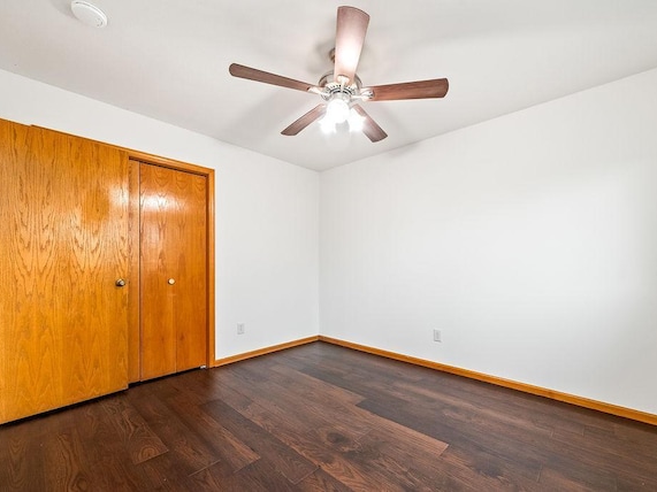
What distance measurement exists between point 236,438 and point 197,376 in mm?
1272

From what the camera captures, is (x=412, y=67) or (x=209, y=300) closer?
(x=412, y=67)

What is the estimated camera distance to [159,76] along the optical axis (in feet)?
7.23

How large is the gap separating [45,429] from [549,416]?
3.52 m

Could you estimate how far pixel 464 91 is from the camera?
2.27m

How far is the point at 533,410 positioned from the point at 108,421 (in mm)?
3115

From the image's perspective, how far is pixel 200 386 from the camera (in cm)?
271

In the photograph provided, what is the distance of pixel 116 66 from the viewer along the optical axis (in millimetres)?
2102

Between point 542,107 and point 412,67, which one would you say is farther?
point 542,107

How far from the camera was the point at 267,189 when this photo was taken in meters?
3.79

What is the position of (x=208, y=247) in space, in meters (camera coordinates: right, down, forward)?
(-1.29, 0.02, 3.24)

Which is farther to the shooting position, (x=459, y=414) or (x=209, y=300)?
(x=209, y=300)

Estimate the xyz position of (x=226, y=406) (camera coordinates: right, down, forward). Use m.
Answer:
(-0.79, 1.26, 2.33)

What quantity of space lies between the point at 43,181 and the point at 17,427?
5.63 ft

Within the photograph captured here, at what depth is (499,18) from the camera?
5.20 ft

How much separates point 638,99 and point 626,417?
2.32 m

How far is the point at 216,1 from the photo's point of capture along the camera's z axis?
1.55 meters

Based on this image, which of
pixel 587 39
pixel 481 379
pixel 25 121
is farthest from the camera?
pixel 481 379

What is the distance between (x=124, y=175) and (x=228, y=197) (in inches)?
39.2

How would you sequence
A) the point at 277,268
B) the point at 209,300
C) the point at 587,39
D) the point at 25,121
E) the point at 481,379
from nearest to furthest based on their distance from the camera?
the point at 587,39 → the point at 25,121 → the point at 481,379 → the point at 209,300 → the point at 277,268

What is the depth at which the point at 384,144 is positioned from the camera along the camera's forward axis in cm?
334

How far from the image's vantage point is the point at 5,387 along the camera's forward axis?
2.09 meters

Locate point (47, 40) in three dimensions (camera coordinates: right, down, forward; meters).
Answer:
(-1.71, -1.26, 1.88)
